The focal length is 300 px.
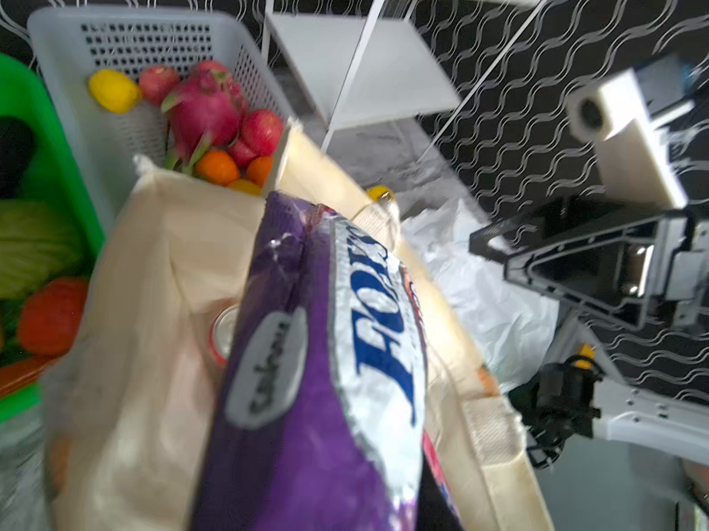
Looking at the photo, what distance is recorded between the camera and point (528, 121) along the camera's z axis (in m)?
0.575

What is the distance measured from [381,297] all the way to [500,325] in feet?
1.816

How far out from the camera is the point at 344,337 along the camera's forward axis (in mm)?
62

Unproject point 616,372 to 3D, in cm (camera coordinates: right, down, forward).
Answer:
(58.9, 22.3, 66.4)

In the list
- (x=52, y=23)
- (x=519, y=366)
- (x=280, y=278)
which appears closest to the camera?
(x=280, y=278)

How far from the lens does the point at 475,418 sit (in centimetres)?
21.9

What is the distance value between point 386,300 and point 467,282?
0.541m

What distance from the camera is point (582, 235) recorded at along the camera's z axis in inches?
6.63

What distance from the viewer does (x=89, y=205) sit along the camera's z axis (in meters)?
0.312

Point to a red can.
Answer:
[222, 330]

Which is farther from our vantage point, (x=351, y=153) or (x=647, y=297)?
(x=351, y=153)

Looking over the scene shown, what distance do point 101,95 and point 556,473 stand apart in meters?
0.904

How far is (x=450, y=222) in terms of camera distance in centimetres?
53.2

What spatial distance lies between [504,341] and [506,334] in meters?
0.015

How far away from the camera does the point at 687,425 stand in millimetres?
342

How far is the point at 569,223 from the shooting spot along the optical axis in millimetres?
226

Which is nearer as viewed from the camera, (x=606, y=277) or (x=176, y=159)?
(x=606, y=277)

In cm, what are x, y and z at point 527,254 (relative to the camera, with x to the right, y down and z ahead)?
(10.5, -0.7, 17.8)
